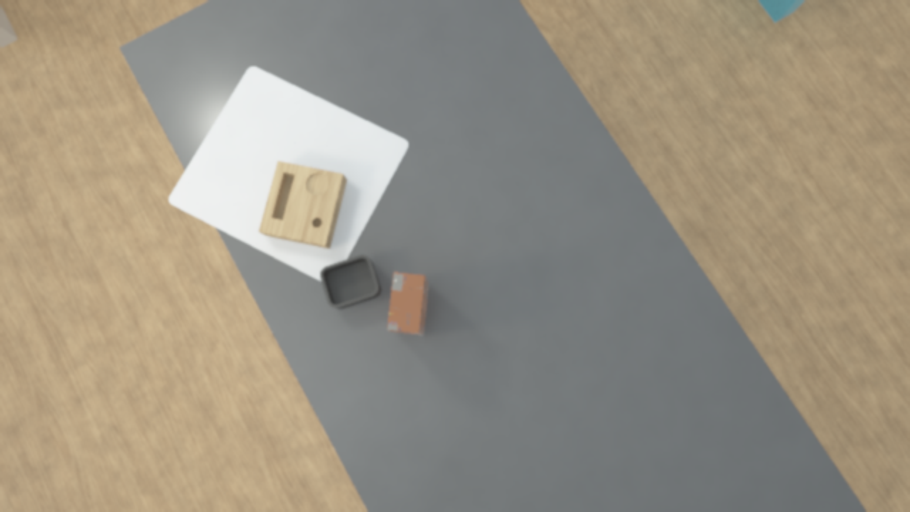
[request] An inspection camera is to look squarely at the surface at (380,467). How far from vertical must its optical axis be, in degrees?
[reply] 0
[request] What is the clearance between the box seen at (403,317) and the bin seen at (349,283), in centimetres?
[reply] 3
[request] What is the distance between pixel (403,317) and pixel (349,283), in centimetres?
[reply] 18
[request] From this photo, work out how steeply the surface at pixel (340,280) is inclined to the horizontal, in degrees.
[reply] 0
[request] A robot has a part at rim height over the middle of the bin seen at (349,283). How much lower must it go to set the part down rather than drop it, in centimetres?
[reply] 4
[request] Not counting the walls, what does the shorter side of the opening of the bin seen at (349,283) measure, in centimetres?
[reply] 7
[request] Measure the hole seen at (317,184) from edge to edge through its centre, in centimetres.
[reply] 4
